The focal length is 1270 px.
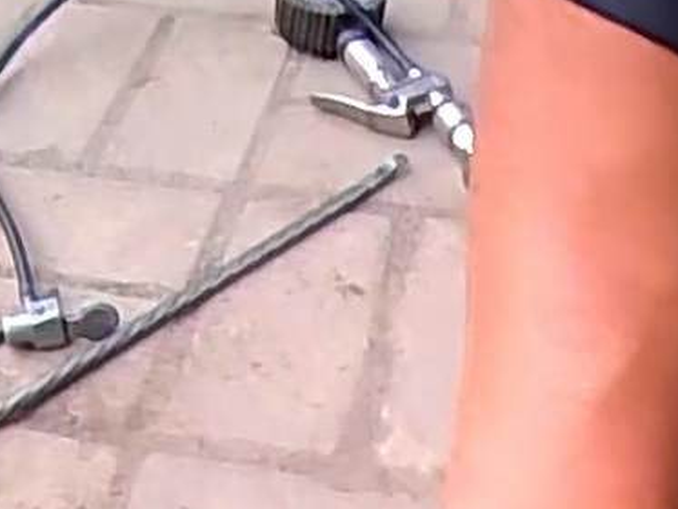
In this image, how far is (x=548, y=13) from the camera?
28.8 cm

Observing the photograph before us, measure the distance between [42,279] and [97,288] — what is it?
0.099ft

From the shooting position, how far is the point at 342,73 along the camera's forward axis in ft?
2.766

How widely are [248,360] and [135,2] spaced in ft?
1.263

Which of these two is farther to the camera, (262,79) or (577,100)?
(262,79)

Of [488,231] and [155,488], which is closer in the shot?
[488,231]

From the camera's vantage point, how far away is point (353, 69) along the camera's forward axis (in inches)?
32.89

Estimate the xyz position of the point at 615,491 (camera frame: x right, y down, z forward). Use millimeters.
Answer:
(58, 50, 271)

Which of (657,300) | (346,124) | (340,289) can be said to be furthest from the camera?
(346,124)

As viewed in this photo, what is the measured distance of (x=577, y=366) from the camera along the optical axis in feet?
0.917

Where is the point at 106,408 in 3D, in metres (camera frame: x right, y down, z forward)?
(-0.114, 0.075, 0.614)

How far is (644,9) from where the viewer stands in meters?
0.279

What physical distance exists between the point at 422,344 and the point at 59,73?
0.360 m

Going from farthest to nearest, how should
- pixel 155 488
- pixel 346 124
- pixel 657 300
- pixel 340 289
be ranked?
pixel 346 124, pixel 340 289, pixel 155 488, pixel 657 300

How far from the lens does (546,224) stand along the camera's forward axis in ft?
0.953

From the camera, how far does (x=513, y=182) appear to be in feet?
0.972

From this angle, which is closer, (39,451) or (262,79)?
(39,451)

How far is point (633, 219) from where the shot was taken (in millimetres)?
282

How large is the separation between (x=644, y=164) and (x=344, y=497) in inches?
12.94

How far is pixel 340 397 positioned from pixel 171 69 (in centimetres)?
32.4

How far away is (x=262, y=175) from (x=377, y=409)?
0.709ft

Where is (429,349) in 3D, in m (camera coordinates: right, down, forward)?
(0.045, 0.048, 0.639)

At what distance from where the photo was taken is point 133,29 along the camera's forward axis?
2.993 ft
